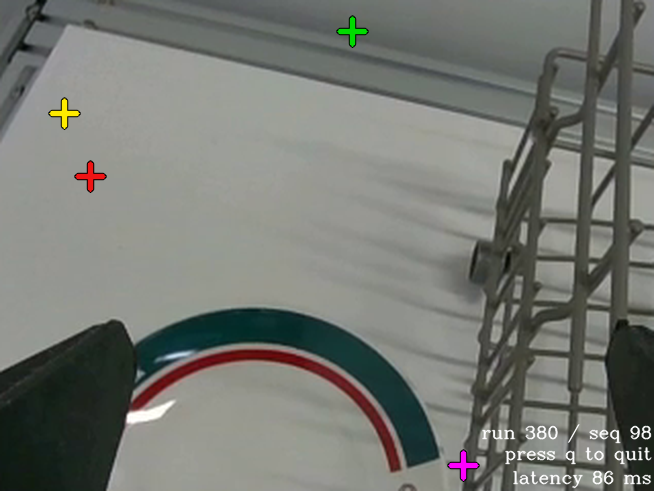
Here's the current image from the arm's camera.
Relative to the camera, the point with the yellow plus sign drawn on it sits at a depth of 53.6 centimetres.
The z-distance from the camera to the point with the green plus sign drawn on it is 59.5 centimetres.
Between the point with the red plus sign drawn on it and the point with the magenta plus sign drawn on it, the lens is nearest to the point with the magenta plus sign drawn on it.
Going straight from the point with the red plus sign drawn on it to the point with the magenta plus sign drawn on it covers 28.5 centimetres.
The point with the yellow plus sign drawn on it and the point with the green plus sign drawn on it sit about 21.1 centimetres from each other.
